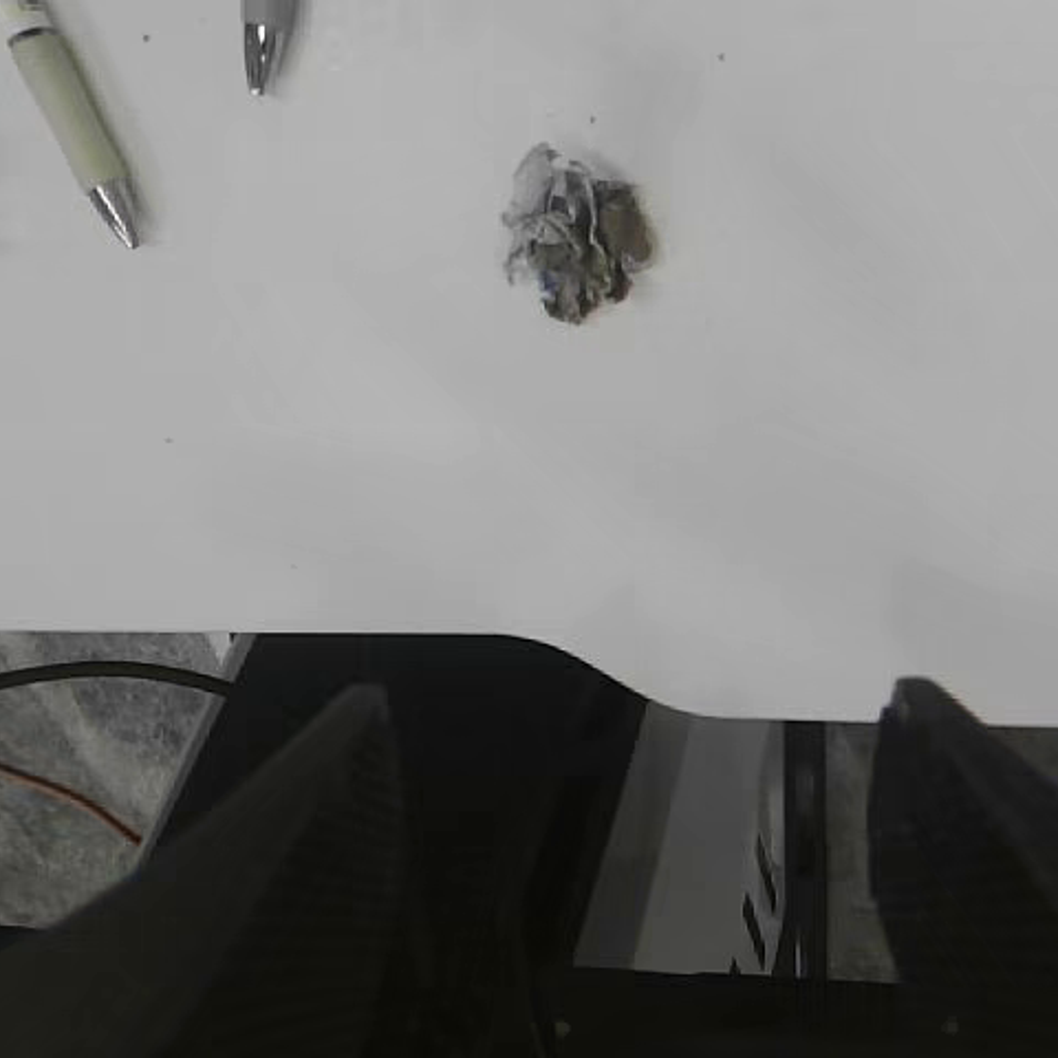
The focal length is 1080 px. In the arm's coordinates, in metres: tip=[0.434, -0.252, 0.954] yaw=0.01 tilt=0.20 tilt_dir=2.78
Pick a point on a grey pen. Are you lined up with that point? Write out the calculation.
Grey pen: pixel (45, 60)
Spot straight below the gripper: (734, 364)
Error right in the image: about -0.173 m
Error up in the image: about 0.071 m
Image right, in the arm's axes = (cos(yaw), sin(yaw)) = (cos(0.01), sin(0.01)) = (1.000, 0.010)
Image up, in the arm's axes = (-sin(yaw), cos(yaw)) = (-0.010, 1.000)
Move = error right * image right + error up * image up = -0.173 * (1.000, 0.010) + 0.071 * (-0.010, 1.000) = (-0.174, 0.069) m
Target = tip + move = (0.434, -0.252) + (-0.174, 0.069) = (0.260, -0.183) m
Length of the move = sqrt((-0.174)^2 + 0.069^2) = 0.187 m
Lined up (within 0.02 m)? 0.187 >= 0.02, so no
